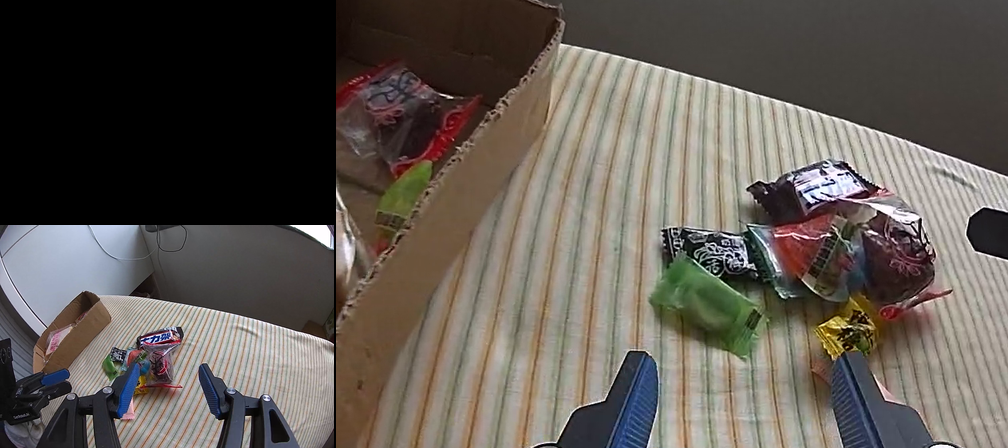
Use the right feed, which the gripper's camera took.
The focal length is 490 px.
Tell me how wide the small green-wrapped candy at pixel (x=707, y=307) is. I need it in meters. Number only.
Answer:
0.022
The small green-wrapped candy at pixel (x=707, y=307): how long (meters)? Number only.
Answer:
0.046
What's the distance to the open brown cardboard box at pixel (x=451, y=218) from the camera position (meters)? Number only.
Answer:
0.142
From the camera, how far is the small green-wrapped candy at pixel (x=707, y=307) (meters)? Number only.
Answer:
0.195
